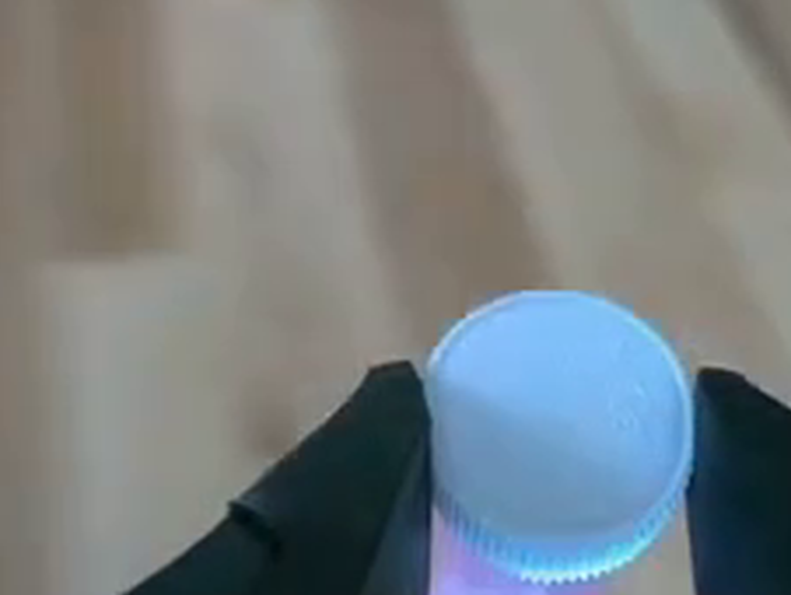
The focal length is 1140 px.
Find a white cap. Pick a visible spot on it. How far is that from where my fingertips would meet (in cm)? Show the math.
Where the fingertips would meet: pixel (579, 429), depth ≈ 11.0 cm
White cap: pixel (554, 376), depth ≈ 10.5 cm
Forward = object depth - fingertip depth = 10.5 - 11.0 = -0.5 cm
Right of the fingertips ≈ -0.3 cm
Down from the fingertips ≈ -0.6 cm
Straight-line distance = √(forward² + right² + down²) = √((-0.5)² + (-0.3)² + (-0.6)²) = 0.8 cm
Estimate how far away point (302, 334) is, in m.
0.30
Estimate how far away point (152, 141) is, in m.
0.35
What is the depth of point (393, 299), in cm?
30.9
